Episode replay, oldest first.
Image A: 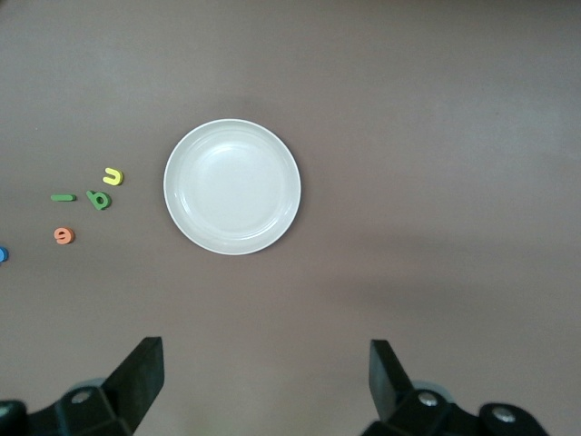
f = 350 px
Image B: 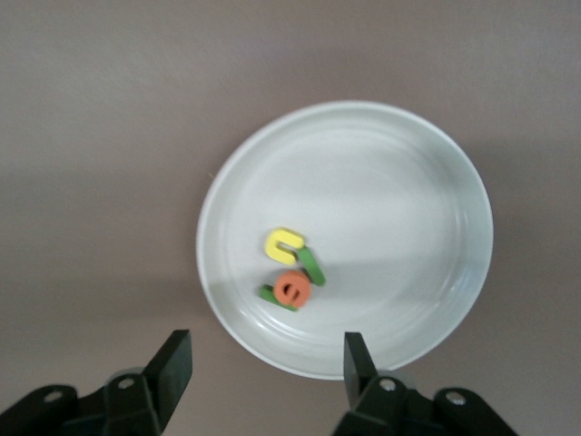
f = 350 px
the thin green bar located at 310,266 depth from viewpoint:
0.26 metres
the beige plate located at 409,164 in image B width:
0.20 metres
